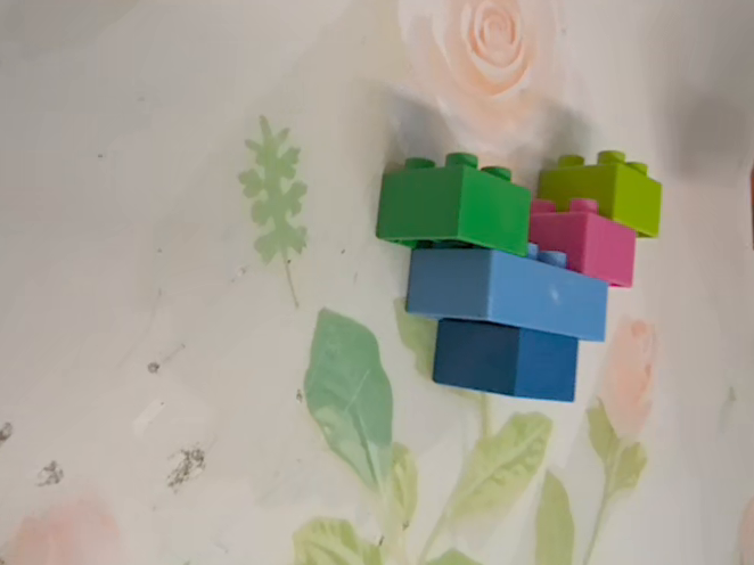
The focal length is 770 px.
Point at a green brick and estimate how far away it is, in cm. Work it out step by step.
Position in the image: (462, 205)
Opposite edges: (381, 194), (531, 207)
Apparent size = sqrt((531 - 381)^2 + (207 - 194)^2) = 151 px
Actual size ≈ 4.4 cm
Distance from the camera = focal length * actual size / apparent size = 770 * 4.4 / 151 = 22.4 cm
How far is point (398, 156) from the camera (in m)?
0.239
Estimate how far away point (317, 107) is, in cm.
21.9
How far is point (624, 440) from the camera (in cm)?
32.6
